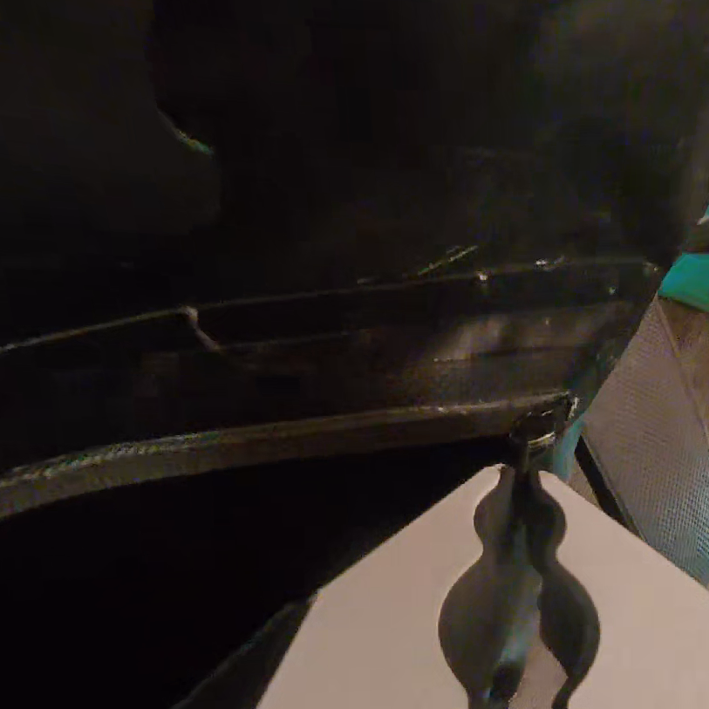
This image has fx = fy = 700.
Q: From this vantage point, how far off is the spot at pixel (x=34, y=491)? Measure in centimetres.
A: 14.1 cm
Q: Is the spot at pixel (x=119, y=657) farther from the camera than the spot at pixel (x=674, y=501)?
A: No
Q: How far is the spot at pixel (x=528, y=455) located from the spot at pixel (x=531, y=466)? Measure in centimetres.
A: 0.3 cm
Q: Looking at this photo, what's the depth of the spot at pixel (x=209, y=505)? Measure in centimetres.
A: 16.0 cm
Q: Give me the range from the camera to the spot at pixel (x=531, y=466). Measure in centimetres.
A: 16.8 cm
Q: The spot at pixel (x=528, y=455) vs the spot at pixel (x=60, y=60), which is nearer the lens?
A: The spot at pixel (x=60, y=60)
